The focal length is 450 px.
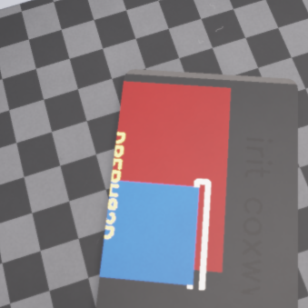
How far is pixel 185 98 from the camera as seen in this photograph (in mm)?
139

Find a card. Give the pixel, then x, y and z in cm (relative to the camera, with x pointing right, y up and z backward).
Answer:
(202, 216), at (1.4, -1.8, -13.0)

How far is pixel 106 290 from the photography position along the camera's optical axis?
4.98 inches

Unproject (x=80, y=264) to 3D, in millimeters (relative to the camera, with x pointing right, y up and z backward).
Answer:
(-21, -31, -130)

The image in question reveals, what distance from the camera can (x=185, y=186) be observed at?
0.132 meters

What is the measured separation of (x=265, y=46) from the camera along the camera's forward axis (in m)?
0.143

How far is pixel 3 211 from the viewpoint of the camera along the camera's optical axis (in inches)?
5.32

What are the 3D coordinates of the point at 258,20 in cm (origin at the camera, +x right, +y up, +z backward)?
(3.4, 4.4, -14.6)

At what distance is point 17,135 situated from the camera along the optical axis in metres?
0.141

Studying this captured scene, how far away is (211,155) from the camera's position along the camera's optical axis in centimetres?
13.4

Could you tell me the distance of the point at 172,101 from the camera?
139 millimetres
